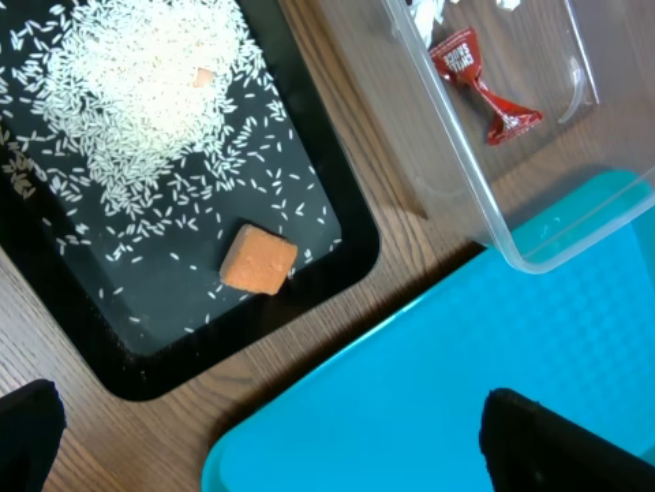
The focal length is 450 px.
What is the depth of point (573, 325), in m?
0.366
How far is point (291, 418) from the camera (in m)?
0.329
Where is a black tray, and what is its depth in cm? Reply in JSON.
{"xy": [149, 342], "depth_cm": 29.3}
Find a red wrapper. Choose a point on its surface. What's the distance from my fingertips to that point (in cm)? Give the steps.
Where the fingertips would meet: pixel (268, 404), depth ~ 9.5 cm
Red wrapper: pixel (455, 55), depth ~ 27.7 cm
Forward = object depth - fingertip depth = 27.7 - 9.5 = 18.2 cm
Right of the fingertips ~ 11.5 cm
Down from the fingertips ~ -15.4 cm
Distance = sqrt(forward**2 + right**2 + down**2) = sqrt(18.2**2 + 11.5**2 + (-15.4)**2) = 26.5 cm
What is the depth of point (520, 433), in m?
0.082
